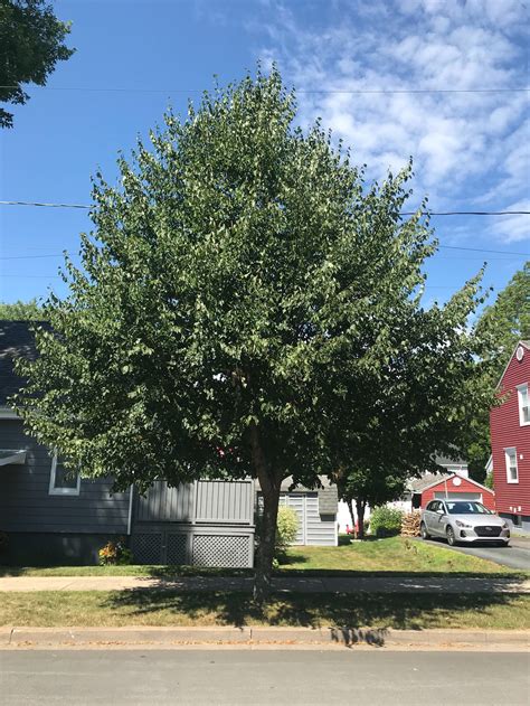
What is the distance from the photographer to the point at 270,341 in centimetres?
679

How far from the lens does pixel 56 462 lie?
13.9m

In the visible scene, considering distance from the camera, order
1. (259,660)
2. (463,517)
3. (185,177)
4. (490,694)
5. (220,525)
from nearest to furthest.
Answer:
(490,694), (259,660), (185,177), (220,525), (463,517)

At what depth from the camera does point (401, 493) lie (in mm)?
25562

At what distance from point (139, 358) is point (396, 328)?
3.19 metres

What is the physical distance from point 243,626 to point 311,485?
2346mm

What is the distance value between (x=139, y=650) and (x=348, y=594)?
144 inches

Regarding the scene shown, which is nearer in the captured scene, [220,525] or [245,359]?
[245,359]

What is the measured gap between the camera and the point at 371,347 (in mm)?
7125

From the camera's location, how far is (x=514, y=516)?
1085 inches

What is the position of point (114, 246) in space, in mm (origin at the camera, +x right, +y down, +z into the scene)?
(-2006, -1417, 8031)

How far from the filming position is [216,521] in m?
14.5

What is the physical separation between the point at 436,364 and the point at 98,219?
4990 millimetres

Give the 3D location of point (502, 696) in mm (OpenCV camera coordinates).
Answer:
(2165, 3127, 5484)

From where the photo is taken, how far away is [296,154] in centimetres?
834

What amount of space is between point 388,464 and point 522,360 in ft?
68.3

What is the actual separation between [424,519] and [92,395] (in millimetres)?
18858

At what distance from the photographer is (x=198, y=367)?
705cm

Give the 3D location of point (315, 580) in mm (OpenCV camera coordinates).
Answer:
(917, 4091, 10852)

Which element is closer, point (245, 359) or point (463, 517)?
point (245, 359)

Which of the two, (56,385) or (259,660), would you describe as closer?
(259,660)

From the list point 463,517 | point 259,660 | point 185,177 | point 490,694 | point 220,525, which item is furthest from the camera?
point 463,517

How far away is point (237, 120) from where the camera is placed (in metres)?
8.37
